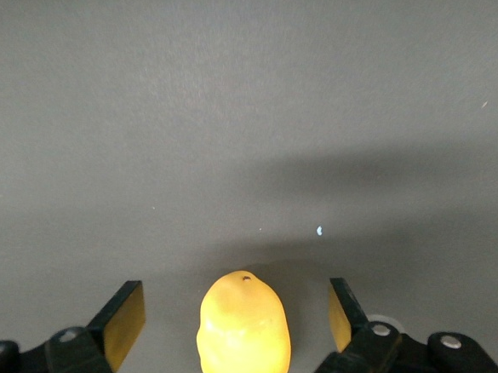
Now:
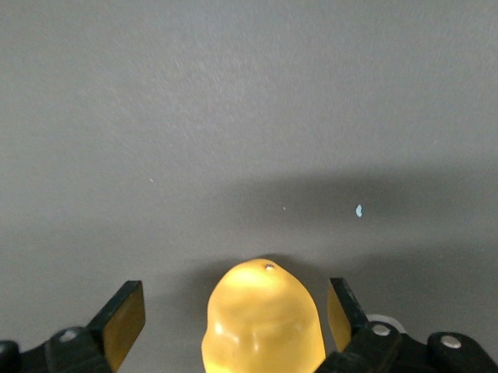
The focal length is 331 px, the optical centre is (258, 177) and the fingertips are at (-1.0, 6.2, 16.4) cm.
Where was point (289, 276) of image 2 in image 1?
[264, 285]
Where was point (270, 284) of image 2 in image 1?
[247, 293]
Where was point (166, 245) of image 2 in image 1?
[165, 237]
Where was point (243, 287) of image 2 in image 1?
[226, 296]
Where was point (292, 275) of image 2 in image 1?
[266, 284]
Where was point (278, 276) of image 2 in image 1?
[254, 286]
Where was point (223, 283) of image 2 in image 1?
[211, 292]
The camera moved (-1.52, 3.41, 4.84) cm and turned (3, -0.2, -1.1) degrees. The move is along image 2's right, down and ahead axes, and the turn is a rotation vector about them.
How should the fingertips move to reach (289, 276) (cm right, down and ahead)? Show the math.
Match in image 1: (264, 285)
Lens distortion: small
Without the rotation = (264, 285) rotated by (-3, 0.2, 1.1) degrees = (263, 305)
Shift in y = 305 - 276 = 29 px
Pixels from centre = 305 - 177 = 128 px
Depth = (focal length * move down - pixels from centre * move ahead) / shift = (331 * 3.41 - 128 * 4.84) / 29 = (1128.71 - 619.52) / 29 = 509.19 / 29 = 17.6 cm
Right of the camera = (x - centre x) * depth / focal length = (289 - 258) * 17.6 / 331 = 1.6 cm
Down from the camera = (y - centre y) * depth / focal length = (276 - 177) * 17.6 / 331 = 5.3 cm
Offset = (right, down, depth) - fingertips = (1.6, 5.3, 17.6) - (-1.0, 6.2, 16.4) = (2.6, -0.9, 1.2) cm
Between the fingers? maybe
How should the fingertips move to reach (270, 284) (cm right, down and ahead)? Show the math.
Match in image 1: (247, 293)
Lens distortion: small
Without the rotation = (247, 293) rotated by (-3, 0.2, 1.1) degrees = (246, 313)
Shift in y = 313 - 284 = 29 px
Pixels from centre = 313 - 177 = 136 px
Depth = (focal length * move down - pixels from centre * move ahead) / shift = (331 * 3.41 - 136 * 4.84) / 29 = (1128.71 - 658.24) / 29 = 470.47 / 29 = 16.2 cm
Right of the camera = (x - centre x) * depth / focal length = (270 - 258) * 16.2 / 331 = 0.6 cm
Down from the camera = (y - centre y) * depth / focal length = (284 - 177) * 16.2 / 331 = 5.2 cm
Offset = (right, down, depth) - fingertips = (0.6, 5.2, 16.2) - (-1.0, 6.2, 16.4) = (1.6, -1.0, -0.2) cm
Between the fingers? yes
